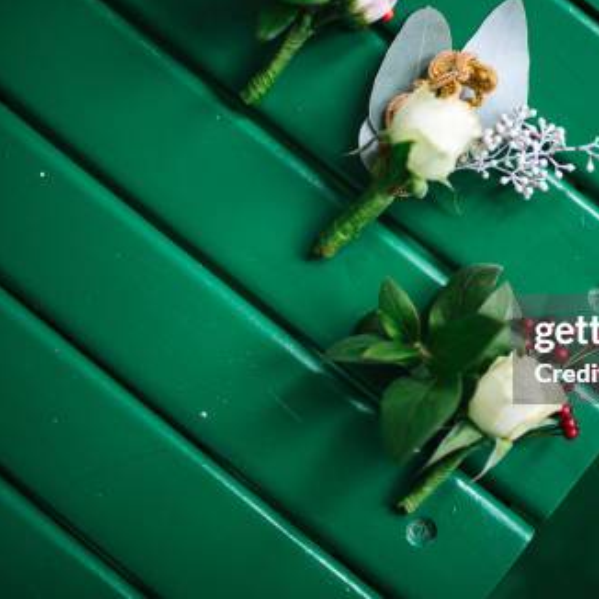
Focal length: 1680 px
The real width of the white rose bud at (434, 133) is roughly 0.032 m.
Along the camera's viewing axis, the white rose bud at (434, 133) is 0.594 m out.
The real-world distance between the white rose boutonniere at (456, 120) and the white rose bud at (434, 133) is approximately 0.010 m.
